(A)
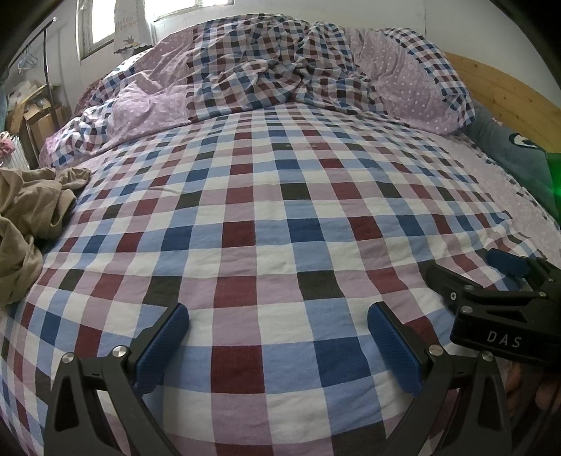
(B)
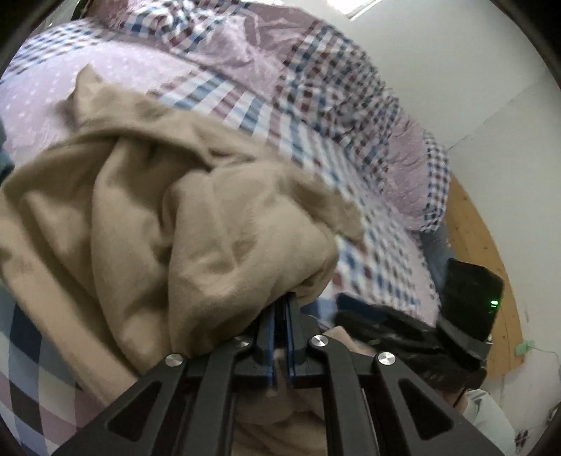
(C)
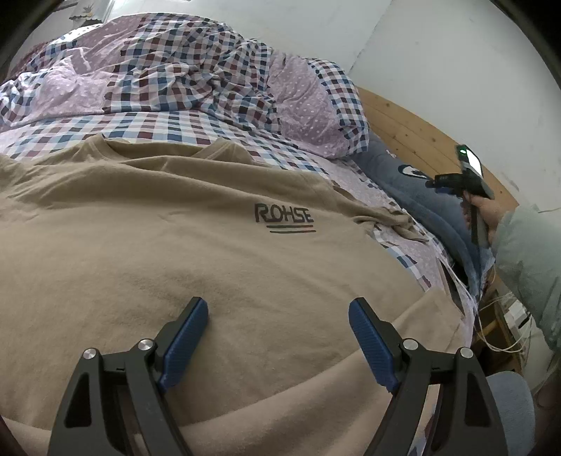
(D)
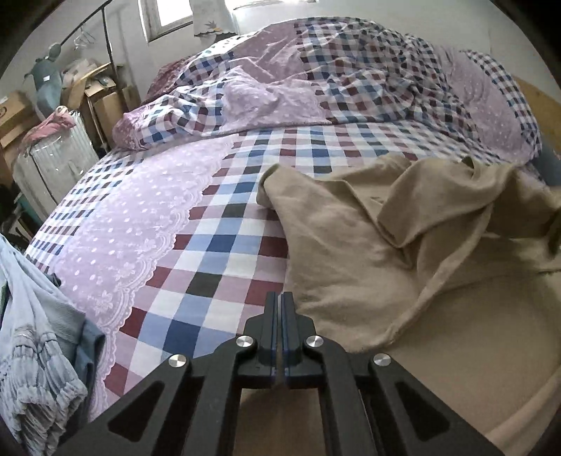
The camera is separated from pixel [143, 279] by seventeen centimetres.
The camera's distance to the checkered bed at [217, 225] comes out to twenty-two centimetres.
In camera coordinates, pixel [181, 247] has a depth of twenty centimetres.
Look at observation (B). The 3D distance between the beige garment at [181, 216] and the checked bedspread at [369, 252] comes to thirty-four centimetres.
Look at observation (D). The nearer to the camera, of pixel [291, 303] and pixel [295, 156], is pixel [291, 303].
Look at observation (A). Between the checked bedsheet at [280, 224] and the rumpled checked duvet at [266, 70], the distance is fifty-two centimetres.
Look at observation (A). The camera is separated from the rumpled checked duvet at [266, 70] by forty-four centimetres.
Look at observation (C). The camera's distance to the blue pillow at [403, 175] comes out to sixty-nine centimetres.
